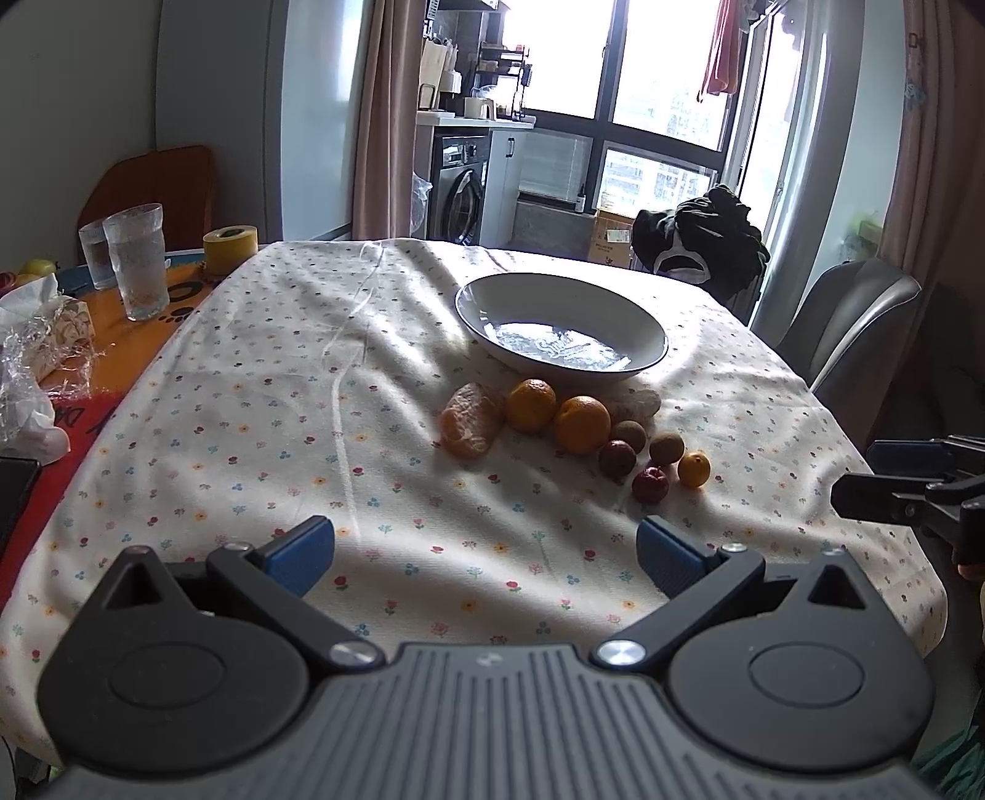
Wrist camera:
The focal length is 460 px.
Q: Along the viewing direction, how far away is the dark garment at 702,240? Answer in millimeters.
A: Approx. 1205 millimeters.
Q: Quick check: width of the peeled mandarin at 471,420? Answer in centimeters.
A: Approx. 4.1 centimeters.
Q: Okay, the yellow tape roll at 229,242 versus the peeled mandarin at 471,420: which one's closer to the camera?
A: The peeled mandarin.
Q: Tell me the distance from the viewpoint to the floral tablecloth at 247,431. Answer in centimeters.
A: Approx. 29.4 centimeters.
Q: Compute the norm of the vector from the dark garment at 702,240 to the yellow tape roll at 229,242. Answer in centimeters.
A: Approx. 124.5 centimeters.
